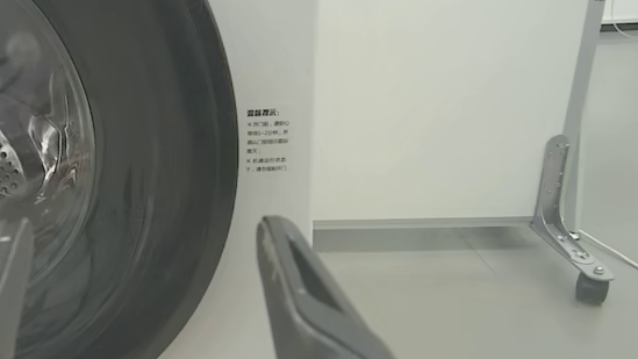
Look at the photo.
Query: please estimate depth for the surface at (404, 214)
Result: The camera is separated from the surface at (404, 214) by 1.115 m.
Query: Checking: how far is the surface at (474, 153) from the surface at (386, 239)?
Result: From the surface at (474, 153) to the surface at (386, 239) it is 0.240 m.
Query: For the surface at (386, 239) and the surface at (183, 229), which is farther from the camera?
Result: Comparing the surface at (183, 229) and the surface at (386, 239), the more distant object is the surface at (386, 239).
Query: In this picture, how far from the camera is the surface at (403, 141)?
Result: The camera sees the surface at (403, 141) at a depth of 1.057 m.
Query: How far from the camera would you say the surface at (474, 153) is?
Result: The camera's distance to the surface at (474, 153) comes out to 1.096 m.
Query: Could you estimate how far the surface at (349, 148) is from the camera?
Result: Looking through the camera, the surface at (349, 148) is about 1.041 m away.
